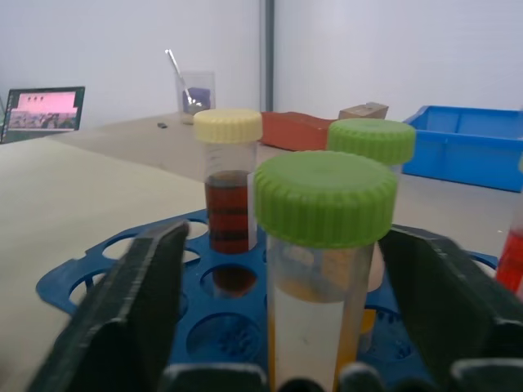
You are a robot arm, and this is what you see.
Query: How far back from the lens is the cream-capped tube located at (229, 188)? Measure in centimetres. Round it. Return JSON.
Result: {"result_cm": 17}
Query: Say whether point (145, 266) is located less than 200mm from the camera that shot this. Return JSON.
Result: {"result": true}
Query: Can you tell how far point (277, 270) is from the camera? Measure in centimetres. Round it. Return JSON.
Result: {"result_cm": 8}
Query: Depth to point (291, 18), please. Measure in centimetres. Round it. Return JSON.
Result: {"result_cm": 90}
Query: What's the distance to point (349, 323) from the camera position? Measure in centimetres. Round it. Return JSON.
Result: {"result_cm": 9}
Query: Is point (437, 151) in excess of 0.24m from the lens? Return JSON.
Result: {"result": true}
